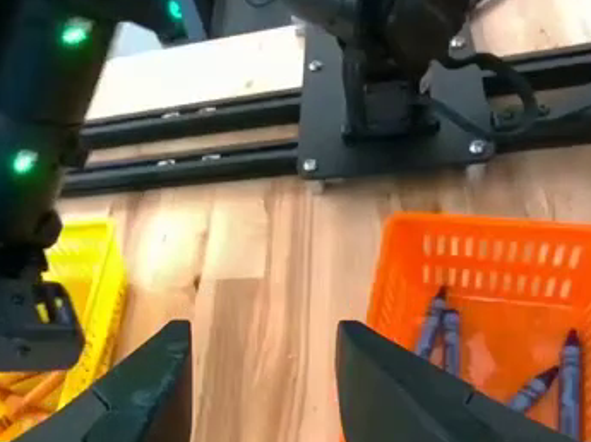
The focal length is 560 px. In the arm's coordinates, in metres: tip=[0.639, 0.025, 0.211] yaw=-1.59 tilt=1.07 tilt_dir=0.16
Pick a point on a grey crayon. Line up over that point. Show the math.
Grey crayon: pixel (537, 386)
Going straight down, the gripper lands: below the picture
Gap right in the picture ≈ 0.092 m
Gap up in the picture ≈ 0.070 m
Picture right, in the arm's axes = (cos(yaw), sin(yaw)) = (cos(-1.59), sin(-1.59)) = (-0.019, -1.000)
Picture up, in the arm's axes = (-sin(yaw), cos(yaw)) = (1.000, -0.019)
Move = gap right * picture right + gap up * picture up = 0.092 * (-0.019, -1.000) + 0.070 * (1.000, -0.019) = (0.068, -0.093) m
Goal = tip + move = (0.639, 0.025) + (0.068, -0.093) = (0.707, -0.068) m
Length of the move = sqrt(0.068^2 + (-0.093)^2) = 0.115 m
Lined up already (within 0.02 m)? 0.115 >= 0.02, so no
